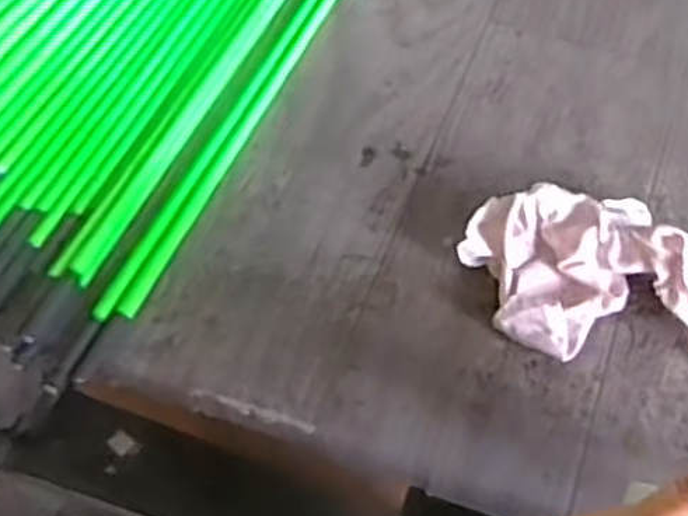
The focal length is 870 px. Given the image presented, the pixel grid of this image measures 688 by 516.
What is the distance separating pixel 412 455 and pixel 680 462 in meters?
0.123

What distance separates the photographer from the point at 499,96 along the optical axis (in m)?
0.501

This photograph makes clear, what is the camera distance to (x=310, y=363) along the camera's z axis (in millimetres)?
424

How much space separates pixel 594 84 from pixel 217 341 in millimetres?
262

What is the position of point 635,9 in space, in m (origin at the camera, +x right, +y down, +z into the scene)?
(0.183, -0.157, 0.531)

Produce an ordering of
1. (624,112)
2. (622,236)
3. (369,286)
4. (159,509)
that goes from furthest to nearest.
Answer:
(159,509) → (624,112) → (369,286) → (622,236)

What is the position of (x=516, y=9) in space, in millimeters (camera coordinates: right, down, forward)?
(108, -155, 534)

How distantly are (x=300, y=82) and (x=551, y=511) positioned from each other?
27.8cm

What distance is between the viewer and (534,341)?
1.339ft

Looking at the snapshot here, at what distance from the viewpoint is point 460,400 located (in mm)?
404

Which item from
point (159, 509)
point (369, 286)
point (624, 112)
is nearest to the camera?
point (369, 286)

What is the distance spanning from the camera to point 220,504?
1043 mm

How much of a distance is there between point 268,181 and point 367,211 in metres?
0.057

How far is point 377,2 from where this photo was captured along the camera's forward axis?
542mm

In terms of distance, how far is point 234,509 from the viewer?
1.042 metres

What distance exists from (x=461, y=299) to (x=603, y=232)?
0.257 ft

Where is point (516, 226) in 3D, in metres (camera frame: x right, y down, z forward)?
(0.084, -0.015, 0.417)

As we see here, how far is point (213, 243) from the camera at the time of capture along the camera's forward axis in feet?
1.525

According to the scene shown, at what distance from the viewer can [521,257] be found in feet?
1.386

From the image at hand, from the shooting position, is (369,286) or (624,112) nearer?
(369,286)

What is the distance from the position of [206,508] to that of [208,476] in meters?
0.037

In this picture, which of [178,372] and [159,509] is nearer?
[178,372]

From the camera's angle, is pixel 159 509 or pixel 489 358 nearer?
pixel 489 358
